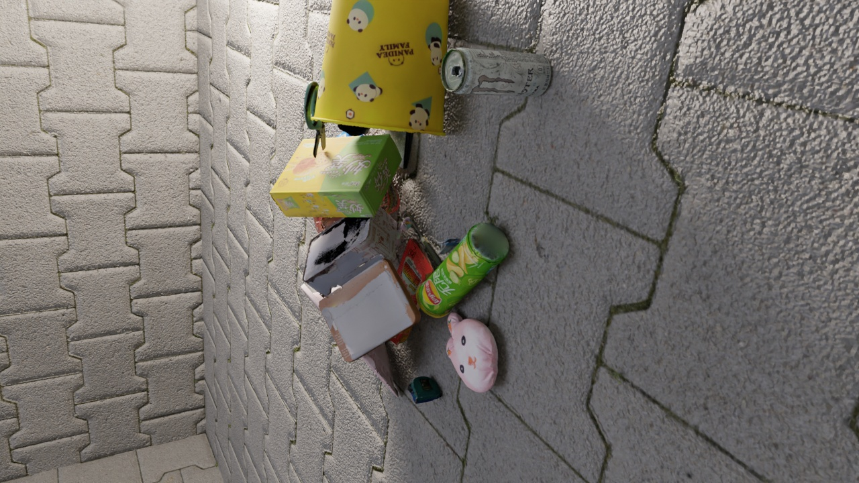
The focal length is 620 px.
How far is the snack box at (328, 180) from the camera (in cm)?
117.2
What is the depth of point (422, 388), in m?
1.167
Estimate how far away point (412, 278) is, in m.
1.171
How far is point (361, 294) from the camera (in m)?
1.081
